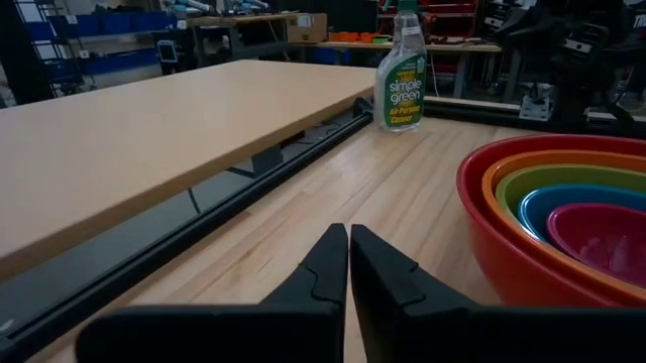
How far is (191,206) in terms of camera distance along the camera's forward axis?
450 millimetres

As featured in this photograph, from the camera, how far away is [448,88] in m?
3.36

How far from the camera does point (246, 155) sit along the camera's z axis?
0.54m

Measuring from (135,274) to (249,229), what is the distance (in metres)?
0.12

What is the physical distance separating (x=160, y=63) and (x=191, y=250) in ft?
11.24

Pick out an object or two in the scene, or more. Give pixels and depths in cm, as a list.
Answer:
- green bowl (545, 184): 31.3 cm
- blue bowl (565, 202): 29.8 cm
- orange bowl (546, 158): 31.9 cm

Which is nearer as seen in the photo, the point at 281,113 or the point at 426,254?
the point at 426,254

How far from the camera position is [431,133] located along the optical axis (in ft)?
2.12

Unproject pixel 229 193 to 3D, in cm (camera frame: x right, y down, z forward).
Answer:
(-14.0, 1.2, 47.7)

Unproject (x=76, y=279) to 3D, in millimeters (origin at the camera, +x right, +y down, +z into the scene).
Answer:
(-254, 97, 329)

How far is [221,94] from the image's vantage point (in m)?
0.83

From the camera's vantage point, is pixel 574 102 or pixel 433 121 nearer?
pixel 574 102

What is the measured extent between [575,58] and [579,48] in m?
0.01

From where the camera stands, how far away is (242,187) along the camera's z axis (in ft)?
1.49

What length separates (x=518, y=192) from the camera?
29.9 cm

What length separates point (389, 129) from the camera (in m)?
0.65

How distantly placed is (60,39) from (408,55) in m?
4.50

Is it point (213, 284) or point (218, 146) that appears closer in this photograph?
point (213, 284)
